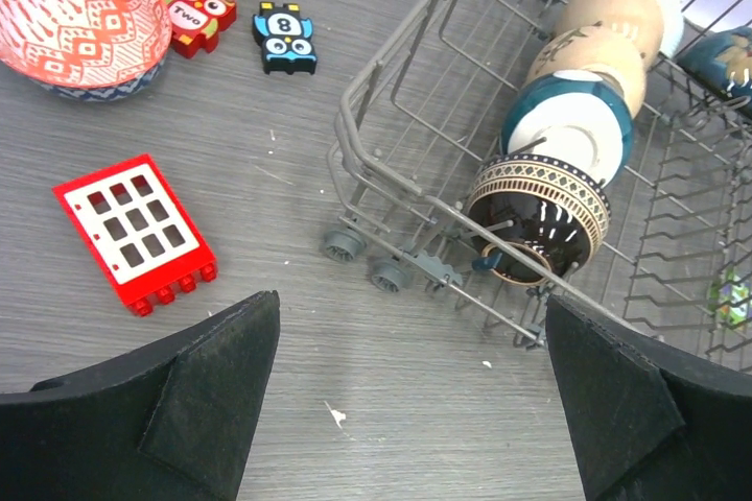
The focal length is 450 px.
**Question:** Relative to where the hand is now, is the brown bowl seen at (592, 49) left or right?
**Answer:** Right.

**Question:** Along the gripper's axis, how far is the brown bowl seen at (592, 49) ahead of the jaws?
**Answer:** 317 mm.

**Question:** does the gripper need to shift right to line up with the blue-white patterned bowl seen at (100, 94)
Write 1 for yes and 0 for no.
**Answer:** 0

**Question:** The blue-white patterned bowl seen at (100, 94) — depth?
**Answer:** 319 mm.

